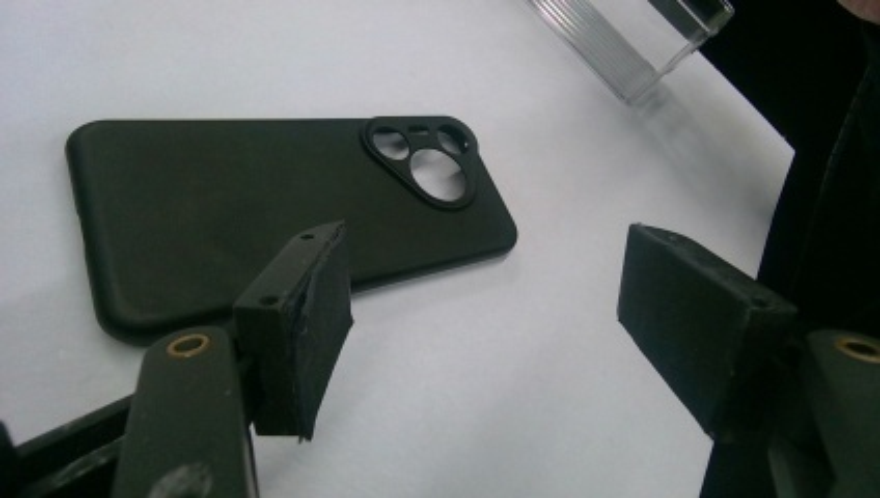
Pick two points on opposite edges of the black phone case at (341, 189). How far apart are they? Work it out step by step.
Actual span ≈ 15.9 cm
Edge pixels: (84, 239), (482, 163)
Span in the image = √((482 - 84)² + (239 - 163)²) = 405 px
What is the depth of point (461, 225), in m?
0.200
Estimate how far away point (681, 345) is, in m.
0.082
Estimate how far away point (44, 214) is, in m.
0.136
